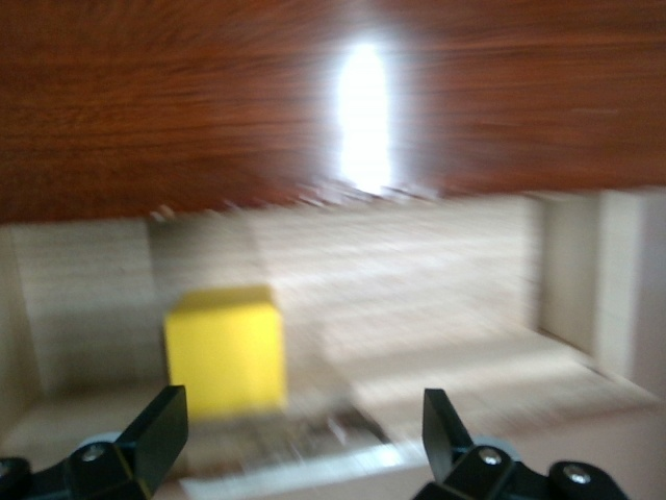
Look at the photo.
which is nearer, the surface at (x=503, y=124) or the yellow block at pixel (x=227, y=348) surface at (x=503, y=124)
